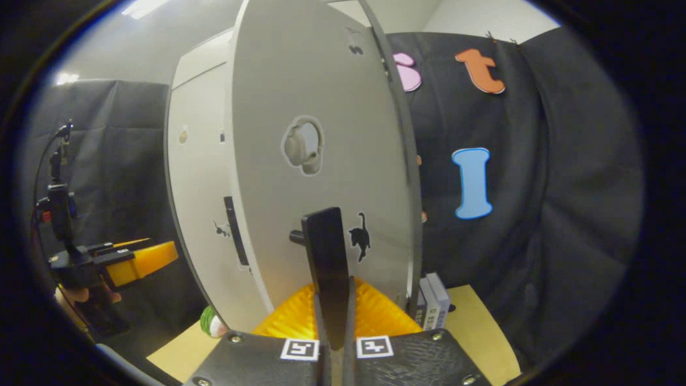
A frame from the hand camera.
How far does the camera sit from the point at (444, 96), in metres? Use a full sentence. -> The camera is separated from the point at (444, 96) by 0.773 metres.
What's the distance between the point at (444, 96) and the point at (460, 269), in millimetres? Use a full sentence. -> The vector from the point at (444, 96) to the point at (460, 269) has a length of 944 millimetres.
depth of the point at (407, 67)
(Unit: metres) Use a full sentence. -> The distance between the lens and the point at (407, 67) is 0.788 metres.
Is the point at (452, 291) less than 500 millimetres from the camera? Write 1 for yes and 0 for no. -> 0
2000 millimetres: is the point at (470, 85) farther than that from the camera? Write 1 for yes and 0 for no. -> 0
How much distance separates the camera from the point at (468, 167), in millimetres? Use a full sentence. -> Along the camera's viewing axis, the point at (468, 167) is 800 millimetres out.
